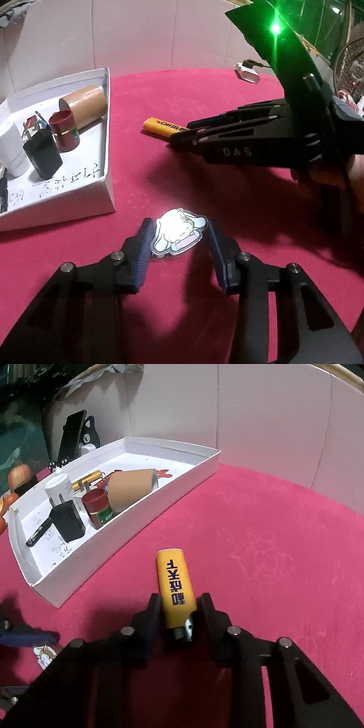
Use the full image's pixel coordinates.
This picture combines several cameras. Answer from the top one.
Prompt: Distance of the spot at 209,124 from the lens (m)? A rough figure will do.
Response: 0.18 meters

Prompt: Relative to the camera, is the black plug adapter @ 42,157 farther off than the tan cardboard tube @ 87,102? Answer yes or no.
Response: no

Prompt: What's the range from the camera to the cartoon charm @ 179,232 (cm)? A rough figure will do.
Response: 11 centimeters

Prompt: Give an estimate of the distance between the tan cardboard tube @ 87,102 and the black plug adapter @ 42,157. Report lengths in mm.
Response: 86 millimeters

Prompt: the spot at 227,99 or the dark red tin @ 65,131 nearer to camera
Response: the dark red tin @ 65,131

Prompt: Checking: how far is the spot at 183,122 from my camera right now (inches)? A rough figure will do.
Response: 9 inches

